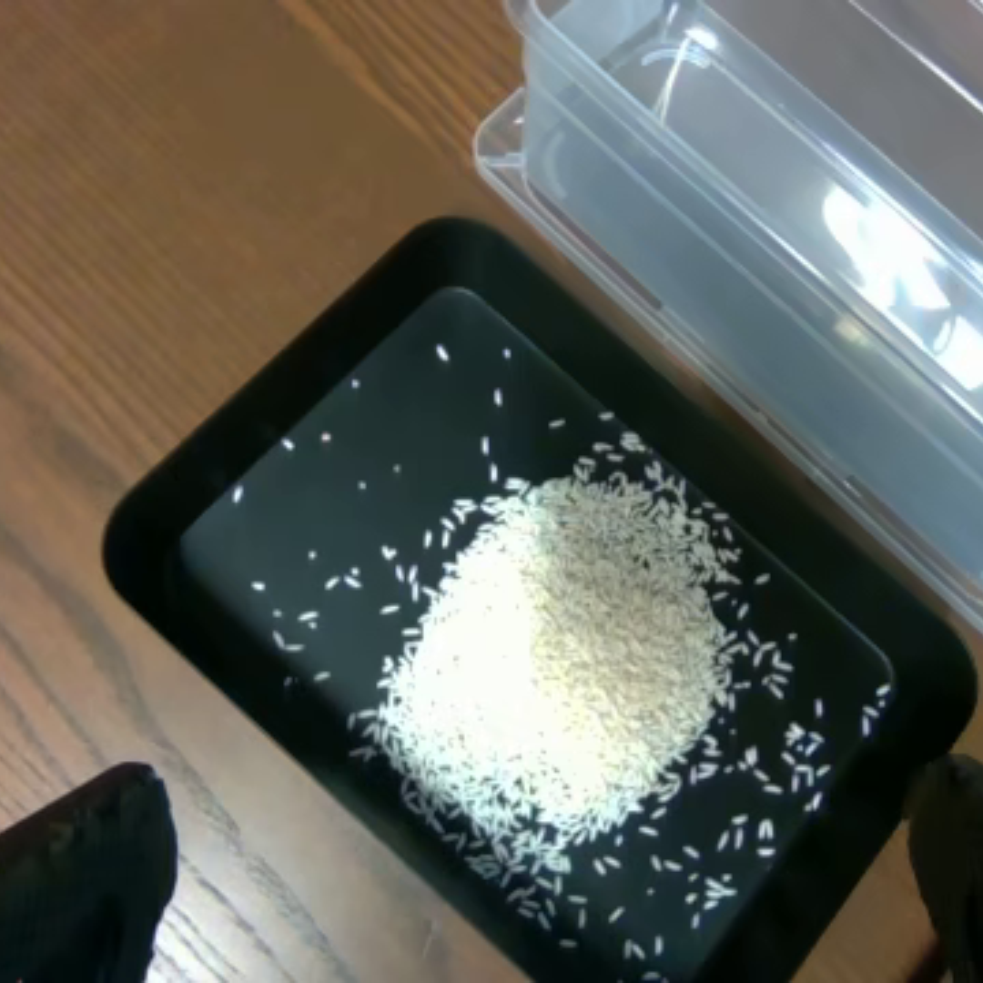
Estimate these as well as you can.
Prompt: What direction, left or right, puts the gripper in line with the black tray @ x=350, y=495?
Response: left

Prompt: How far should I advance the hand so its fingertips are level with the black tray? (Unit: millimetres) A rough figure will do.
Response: 238

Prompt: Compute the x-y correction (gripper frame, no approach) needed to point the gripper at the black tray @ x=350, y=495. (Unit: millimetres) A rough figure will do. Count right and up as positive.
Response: -72, -80

